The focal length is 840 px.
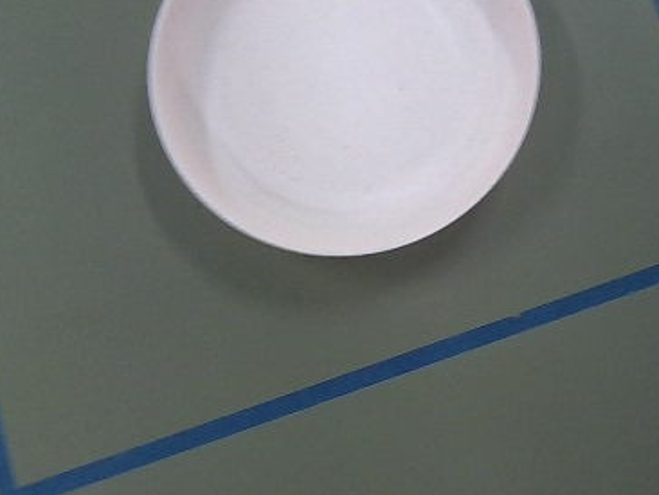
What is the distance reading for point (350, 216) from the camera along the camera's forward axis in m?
0.45

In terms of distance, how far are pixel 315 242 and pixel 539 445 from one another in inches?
6.24

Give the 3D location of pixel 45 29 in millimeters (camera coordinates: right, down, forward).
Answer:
(-156, -121, 480)

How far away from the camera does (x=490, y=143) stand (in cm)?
44.2

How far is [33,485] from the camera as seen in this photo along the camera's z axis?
44.8cm

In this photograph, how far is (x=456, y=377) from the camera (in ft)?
1.44

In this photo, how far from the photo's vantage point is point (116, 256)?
461mm

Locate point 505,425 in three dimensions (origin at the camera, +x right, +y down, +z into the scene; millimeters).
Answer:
(92, 94, 434)

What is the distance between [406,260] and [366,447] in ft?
0.33

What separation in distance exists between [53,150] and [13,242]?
53 mm

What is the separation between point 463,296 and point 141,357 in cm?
17.3

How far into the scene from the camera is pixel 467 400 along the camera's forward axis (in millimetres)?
438

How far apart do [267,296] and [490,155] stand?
0.462 ft

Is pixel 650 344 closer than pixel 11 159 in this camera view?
Yes

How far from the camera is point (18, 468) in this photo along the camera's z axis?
17.72 inches

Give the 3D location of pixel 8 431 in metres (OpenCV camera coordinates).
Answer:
(-0.165, 0.095, 0.453)

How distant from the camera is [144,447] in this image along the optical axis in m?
0.45

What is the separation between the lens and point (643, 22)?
45.5cm

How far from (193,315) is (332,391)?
0.275 feet
